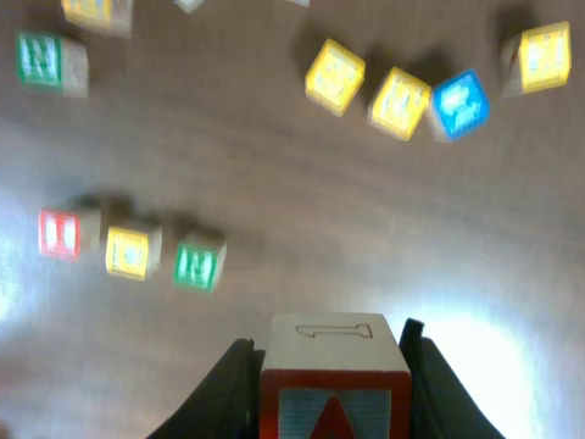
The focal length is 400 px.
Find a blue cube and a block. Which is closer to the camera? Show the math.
Blue cube: pixel (458, 110), depth ~ 26.7 cm
Block: pixel (334, 371), depth ~ 7.3 cm
Comparison: 7.3 < 26.7
Answer: block
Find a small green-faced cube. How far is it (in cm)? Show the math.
Pixel: (53, 66)
Edge pixels: (49, 88), (55, 35)
Size in the image = sqrt((55 - 49)**2 + (88 - 35)**2) = 53 px
True size ~ 3.4 cm
Distance = focal length * true size / size in the image = 400 * 3.4 / 53 = 25.7 cm
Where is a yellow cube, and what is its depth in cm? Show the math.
Pixel: (400, 105)
Edge pixels: (386, 129), (414, 78)
Size in the image = sqrt((414 - 386)**2 + (129 - 78)**2) = 58 px
True size ~ 3.8 cm
Distance = focal length * true size / size in the image = 400 * 3.8 / 58 = 26.2 cm
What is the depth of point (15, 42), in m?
0.292
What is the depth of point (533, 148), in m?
0.302
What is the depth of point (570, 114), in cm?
29.6
